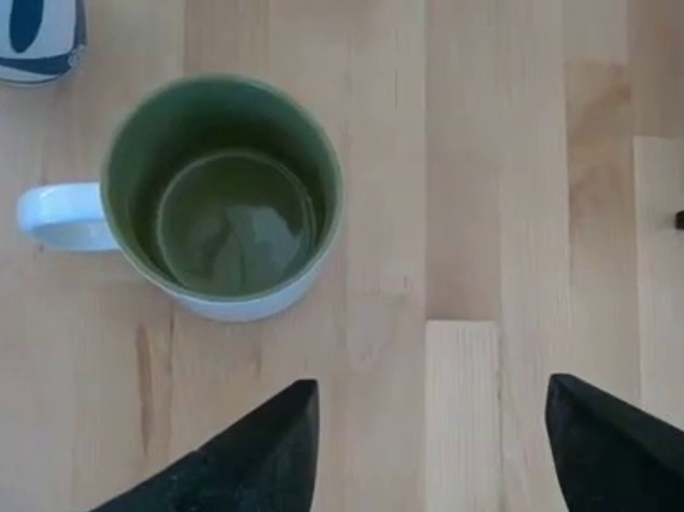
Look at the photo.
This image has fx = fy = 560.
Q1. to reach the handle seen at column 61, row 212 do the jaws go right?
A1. No.

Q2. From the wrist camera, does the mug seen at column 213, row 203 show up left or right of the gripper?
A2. Left.

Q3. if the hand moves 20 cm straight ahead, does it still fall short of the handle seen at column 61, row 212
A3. No.

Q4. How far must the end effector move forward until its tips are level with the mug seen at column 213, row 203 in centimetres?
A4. 21.0 cm.

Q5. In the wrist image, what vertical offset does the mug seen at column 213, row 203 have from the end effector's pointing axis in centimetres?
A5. Up: 0.3 cm.

